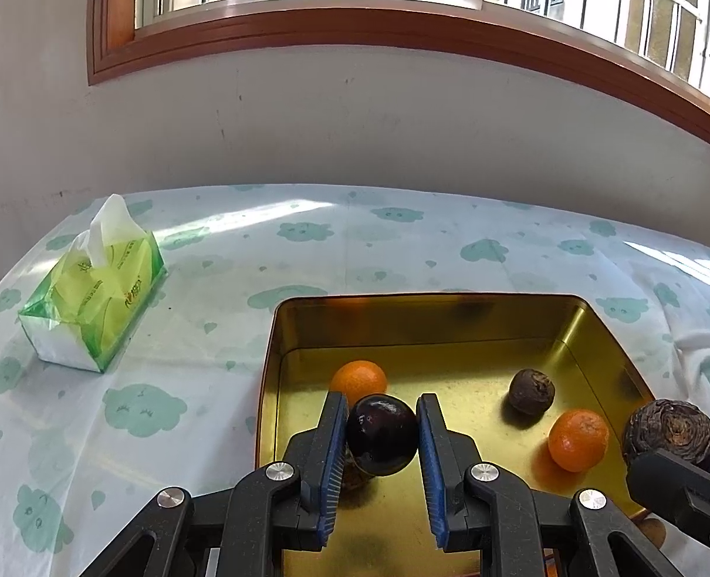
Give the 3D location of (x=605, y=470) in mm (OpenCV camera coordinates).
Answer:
(165, 120, 175)

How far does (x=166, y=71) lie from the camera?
521mm

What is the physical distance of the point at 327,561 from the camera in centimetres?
14.4

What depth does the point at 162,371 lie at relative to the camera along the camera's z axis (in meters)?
0.24

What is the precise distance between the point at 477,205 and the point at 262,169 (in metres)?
0.39

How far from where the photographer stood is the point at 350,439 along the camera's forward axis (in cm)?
10.6

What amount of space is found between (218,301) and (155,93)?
1.742 feet

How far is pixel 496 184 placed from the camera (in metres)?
0.60

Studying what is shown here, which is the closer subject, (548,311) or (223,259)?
(548,311)

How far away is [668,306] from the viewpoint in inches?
12.76

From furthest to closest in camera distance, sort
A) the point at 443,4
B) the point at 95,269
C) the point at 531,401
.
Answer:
the point at 443,4
the point at 95,269
the point at 531,401

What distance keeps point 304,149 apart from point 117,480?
0.57m

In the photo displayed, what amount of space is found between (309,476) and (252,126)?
63.5 cm

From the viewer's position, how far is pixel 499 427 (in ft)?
0.69

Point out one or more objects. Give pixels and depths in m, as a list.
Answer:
- gold tray (437,322): 0.255 m
- smooth dark fruit (381,435): 0.102 m

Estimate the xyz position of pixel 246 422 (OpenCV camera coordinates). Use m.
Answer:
(-0.070, 0.084, 0.211)

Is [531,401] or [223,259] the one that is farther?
[223,259]

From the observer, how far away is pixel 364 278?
1.114 feet
